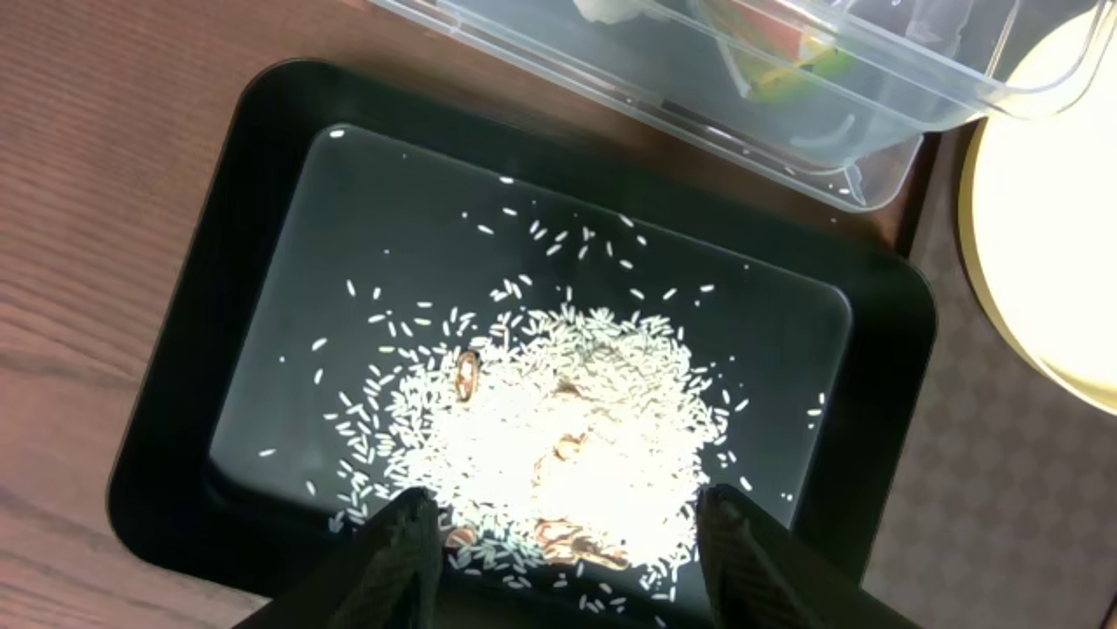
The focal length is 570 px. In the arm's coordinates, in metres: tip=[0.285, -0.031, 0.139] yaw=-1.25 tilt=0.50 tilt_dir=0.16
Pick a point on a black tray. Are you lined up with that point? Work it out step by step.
Black tray: at (815, 311)
Going straight down, the gripper lands at: (528, 407)
Error right in the image ≈ 0.126 m
Error up in the image ≈ 0.041 m
Image right, in the arm's axes = (cos(yaw), sin(yaw)) = (cos(-1.25), sin(-1.25)) = (0.315, -0.949)
Image up, in the arm's axes = (-sin(yaw), cos(yaw)) = (0.949, 0.315)
Move = error right × image right + error up × image up = 0.126 × (0.315, -0.949) + 0.041 × (0.949, 0.315) = (0.079, -0.107) m
Target = tip + move = (0.285, -0.031) + (0.079, -0.107) = (0.364, -0.138) m
Length of the move = √(0.079² + (-0.107)²) = 0.133 m
Lined up (within 0.02 m)? 0.133 ≥ 0.02, so no
